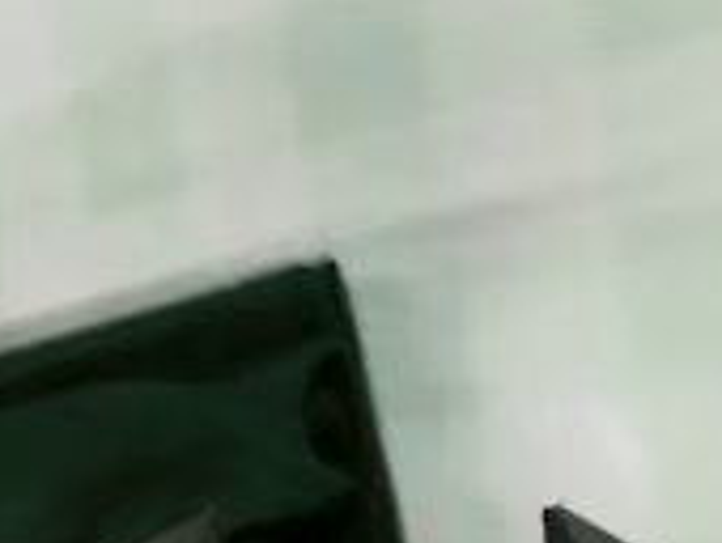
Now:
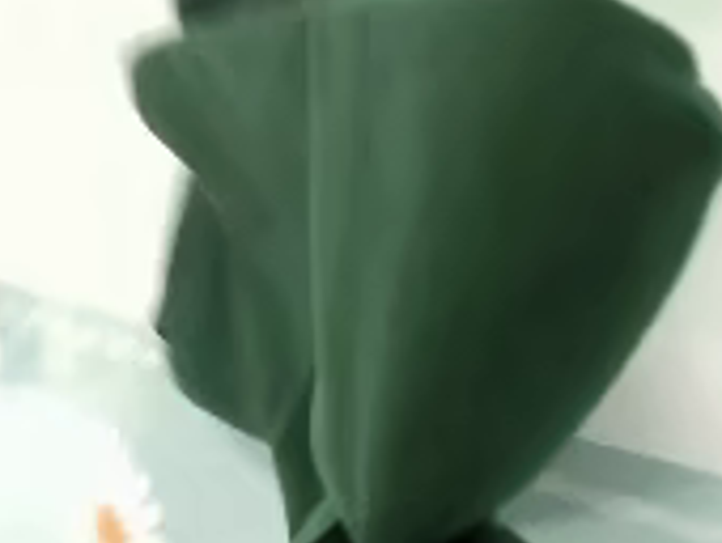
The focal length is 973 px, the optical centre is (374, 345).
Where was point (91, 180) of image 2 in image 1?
out of view
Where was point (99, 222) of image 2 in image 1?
out of view
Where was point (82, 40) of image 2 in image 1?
out of view
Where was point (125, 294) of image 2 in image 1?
out of view
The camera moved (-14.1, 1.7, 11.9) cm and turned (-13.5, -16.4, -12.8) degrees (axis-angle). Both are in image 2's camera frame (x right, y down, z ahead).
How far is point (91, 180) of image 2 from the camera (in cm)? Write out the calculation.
In image 1: out of view, so can't triangulate
Depth by eye ≈ 49.8 cm
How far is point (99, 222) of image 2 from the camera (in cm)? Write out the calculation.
In image 1: out of view, so can't triangulate
Depth by eye ≈ 50.2 cm
